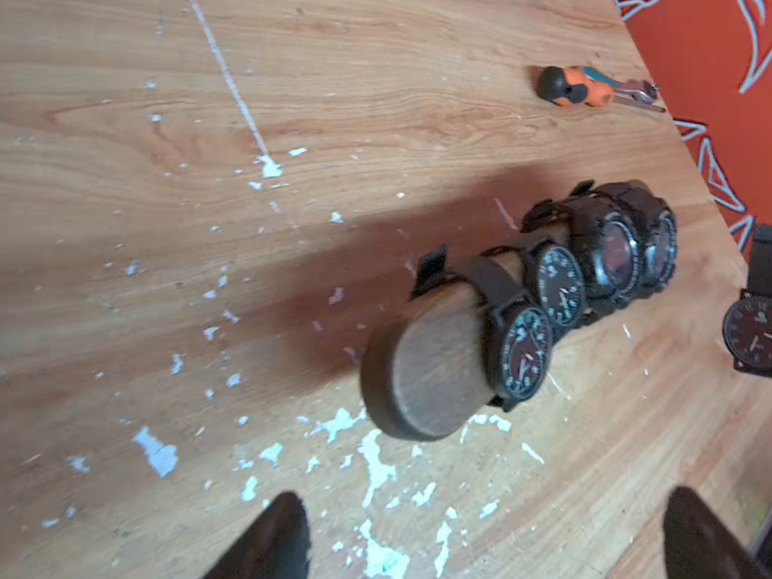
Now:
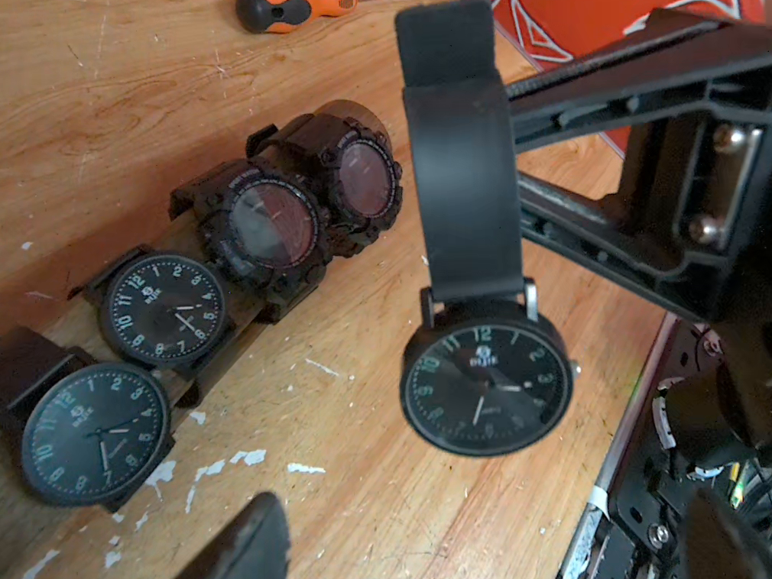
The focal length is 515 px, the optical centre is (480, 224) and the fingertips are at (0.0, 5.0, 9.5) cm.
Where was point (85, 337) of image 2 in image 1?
[521, 283]
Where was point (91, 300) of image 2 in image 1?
[522, 259]
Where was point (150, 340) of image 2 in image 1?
[547, 303]
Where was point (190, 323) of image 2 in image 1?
[565, 303]
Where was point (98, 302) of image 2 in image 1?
[529, 262]
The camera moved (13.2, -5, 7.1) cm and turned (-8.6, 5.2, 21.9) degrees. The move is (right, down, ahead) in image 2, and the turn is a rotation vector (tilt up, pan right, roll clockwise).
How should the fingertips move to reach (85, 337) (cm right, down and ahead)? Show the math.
In image 1: (521, 283)
Lens distortion: small
Corrected for the turn = (521, 283) rotated by (8.6, -5.2, -21.9) degrees = (479, 197)
Shift in x = 479 - 85 = 394 px
Pixels from centre = 479 - 480 = -1 px
Depth = (focal length * move right - pixels from centre * move ahead) / shift = (515 * 13.2 - (-1) * 7.1) / 394 = (6798 - (-7.1)) / 394 = 6805.1 / 394 = 17.3 cm
Right of the camera ~ -13.4 cm
Down from the camera ~ 3.6 cm
From the fingertips = (right, down, depth) - fingertips = (-13.4, 3.6, 17.3) - (0.0, 5.0, 9.5) = (-13.4, -1.4, 7.8) cm
Would the fingertips close on that exact spot? no
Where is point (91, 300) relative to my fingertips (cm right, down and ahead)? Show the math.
In image 1: (522, 259)
Lens distortion: small
Corrected for the turn = (522, 259) rotated by (8.6, -5.2, -21.9) degrees = (472, 174)
Shift in x = 472 - 91 = 381 px
Pixels from centre = 472 - 480 = -8 px
Depth = (focal length * move right - pixels from centre * move ahead) / shift = (515 * 13.2 - (-8) * 7.1) / 381 = (6798 - (-56.8)) / 381 = 6854.8 / 381 = 18.0 cm
Right of the camera ~ -13.7 cm
Down from the camera ~ 2.5 cm
From the fingertips = (right, down, depth) - fingertips = (-13.7, 2.5, 18.0) - (0.0, 5.0, 9.5) = (-13.7, -2.5, 8.5) cm
Would the fingertips close on that exact spot? no
